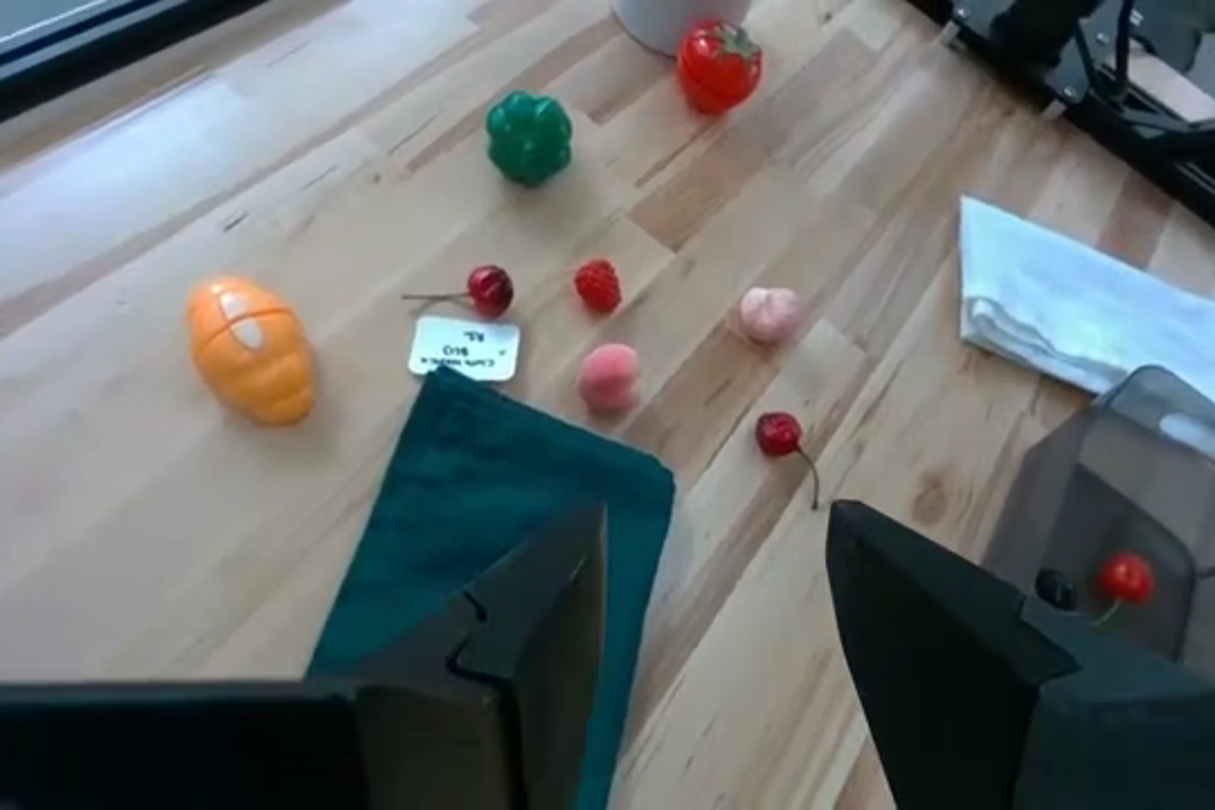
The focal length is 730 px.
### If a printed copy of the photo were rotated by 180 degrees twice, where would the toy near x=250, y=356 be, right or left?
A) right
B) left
B)

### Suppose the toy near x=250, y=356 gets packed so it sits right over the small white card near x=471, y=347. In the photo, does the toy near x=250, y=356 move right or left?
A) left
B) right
B)

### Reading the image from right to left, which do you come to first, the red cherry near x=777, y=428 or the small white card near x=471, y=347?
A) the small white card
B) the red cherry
B)

